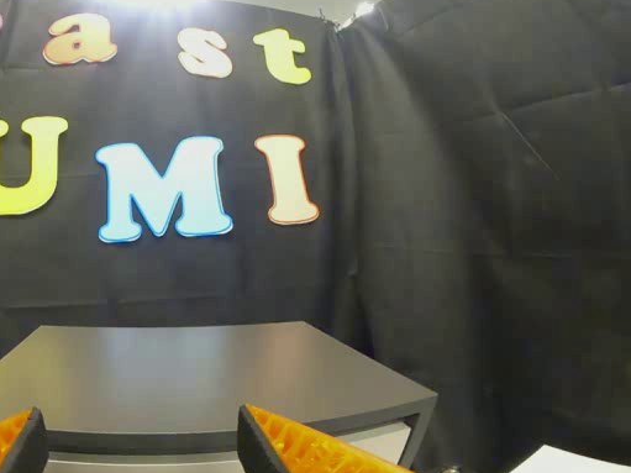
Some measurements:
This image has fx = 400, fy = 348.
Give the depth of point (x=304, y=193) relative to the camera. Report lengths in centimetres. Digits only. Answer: 113.4
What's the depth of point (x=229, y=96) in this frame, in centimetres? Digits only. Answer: 107.8
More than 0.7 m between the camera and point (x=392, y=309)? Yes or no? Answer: Yes
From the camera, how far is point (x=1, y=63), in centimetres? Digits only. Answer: 75.1
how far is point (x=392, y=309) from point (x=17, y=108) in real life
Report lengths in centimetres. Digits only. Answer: 120.3
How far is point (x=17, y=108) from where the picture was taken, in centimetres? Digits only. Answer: 78.2
